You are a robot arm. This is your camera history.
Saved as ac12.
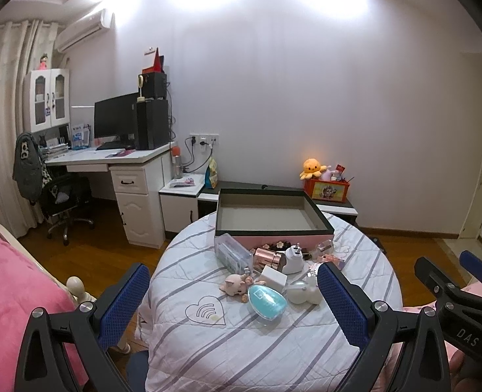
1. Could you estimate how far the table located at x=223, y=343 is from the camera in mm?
243 millimeters
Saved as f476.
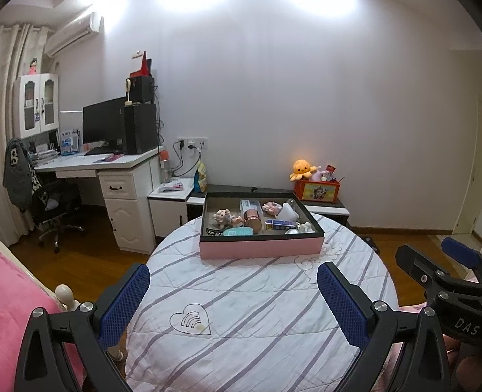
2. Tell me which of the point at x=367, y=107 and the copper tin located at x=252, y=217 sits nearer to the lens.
the copper tin located at x=252, y=217
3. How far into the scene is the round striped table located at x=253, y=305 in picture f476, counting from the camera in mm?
314 millimeters
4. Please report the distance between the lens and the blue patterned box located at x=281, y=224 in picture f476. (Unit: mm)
489 millimeters
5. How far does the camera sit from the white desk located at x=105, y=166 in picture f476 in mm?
1122 millimeters
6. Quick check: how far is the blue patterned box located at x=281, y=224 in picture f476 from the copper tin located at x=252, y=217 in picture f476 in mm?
76 millimeters
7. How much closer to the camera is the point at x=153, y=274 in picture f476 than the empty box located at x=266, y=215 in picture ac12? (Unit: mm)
245 millimeters
